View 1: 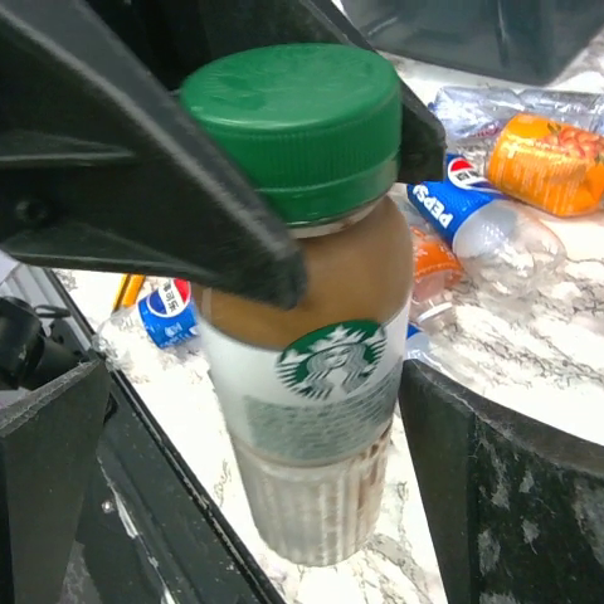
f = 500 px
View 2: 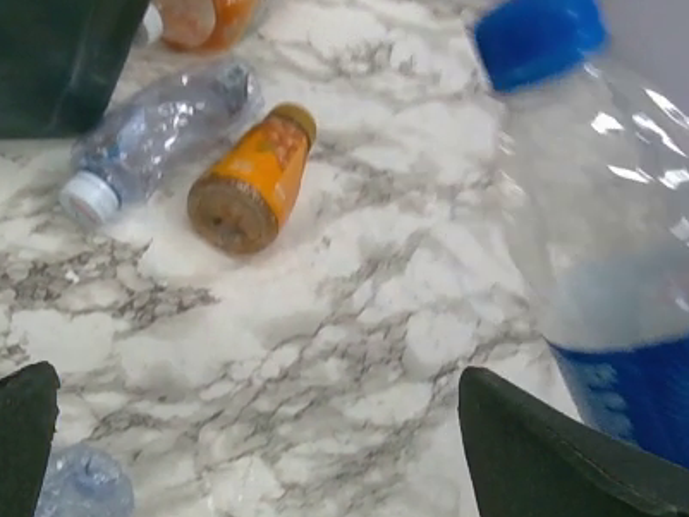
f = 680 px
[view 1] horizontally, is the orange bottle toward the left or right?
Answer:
Right.
